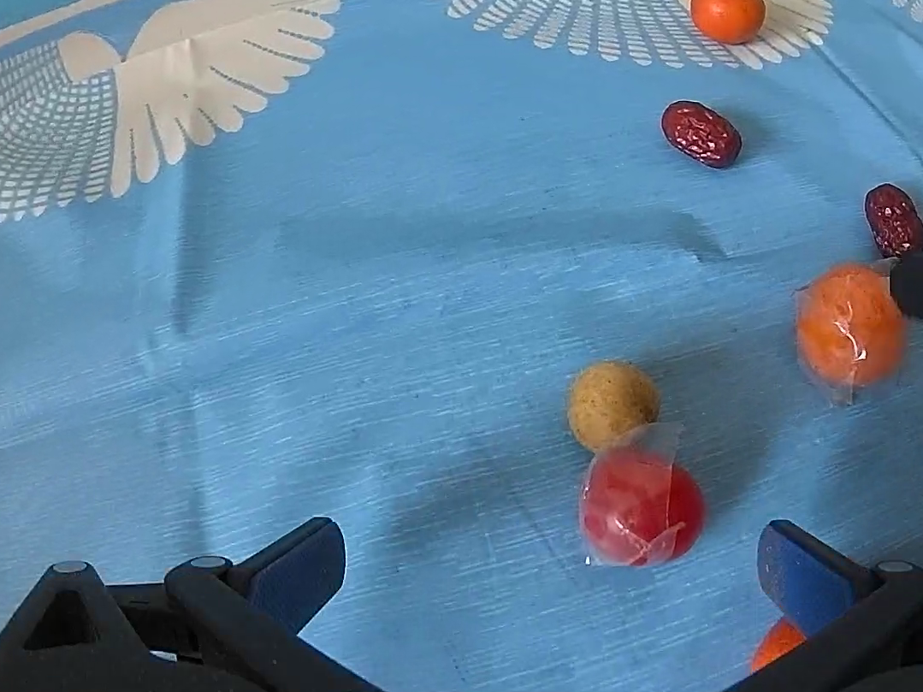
Looking from the camera, where would a wedge on the wrapped red fruit at (x=641, y=508) stop it from drifting sideways into the wrapped orange fruit at (x=850, y=337), right or left? -> Right
If the wrapped red fruit at (x=641, y=508) slid steadily leftward across the picture while the wrapped orange fruit at (x=850, y=337) stayed put, would their side-to-side gap shrink at first? -> No
If you cropped rows off the top of the photo one at a time, which of the wrapped red fruit at (x=641, y=508) or the tan ball fruit at (x=613, y=404) would disappear first? -> The tan ball fruit
Reading the image line by line, starting at the top like a page of text, which of the wrapped orange fruit at (x=850, y=337) or the wrapped red fruit at (x=641, y=508) comes earlier? -> The wrapped orange fruit
If the photo were rotated a quarter turn clockwise, would the tan ball fruit at (x=613, y=404) end up nearer the bottom or top? -> Bottom
